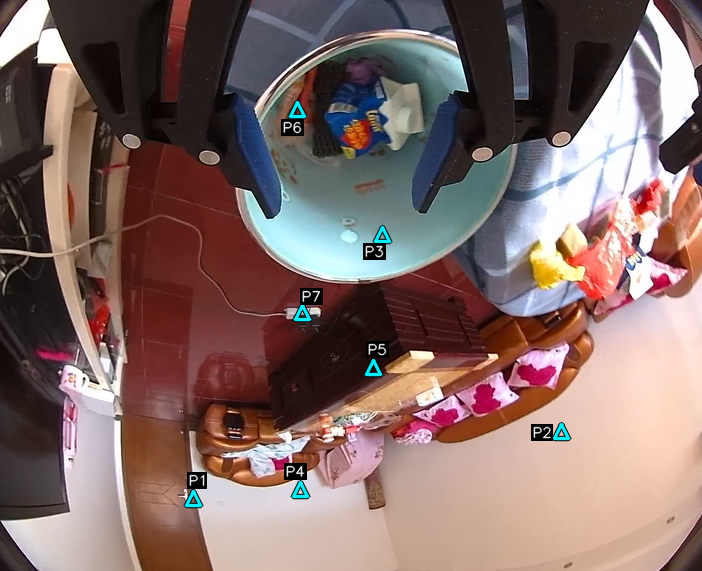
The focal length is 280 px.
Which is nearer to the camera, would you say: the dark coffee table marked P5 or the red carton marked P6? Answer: The red carton
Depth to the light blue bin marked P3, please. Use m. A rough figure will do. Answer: Approx. 0.3 m
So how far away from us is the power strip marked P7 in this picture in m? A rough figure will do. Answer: Approx. 1.3 m
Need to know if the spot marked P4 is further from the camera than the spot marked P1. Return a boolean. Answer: True
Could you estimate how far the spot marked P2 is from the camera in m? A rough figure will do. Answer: Approx. 2.0 m
